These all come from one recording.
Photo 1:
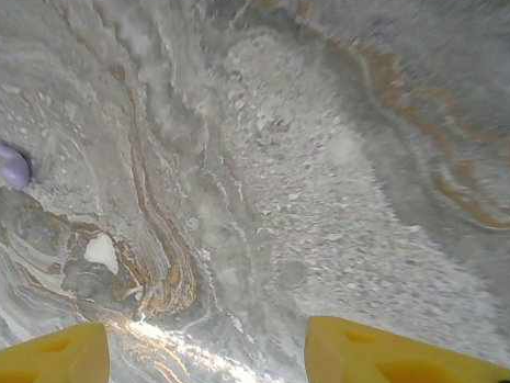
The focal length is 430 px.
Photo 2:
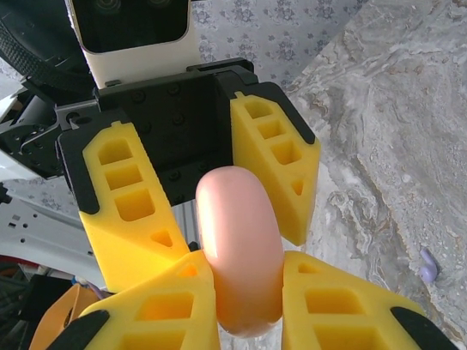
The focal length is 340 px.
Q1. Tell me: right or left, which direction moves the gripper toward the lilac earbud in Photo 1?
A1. left

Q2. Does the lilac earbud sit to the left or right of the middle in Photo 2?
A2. right

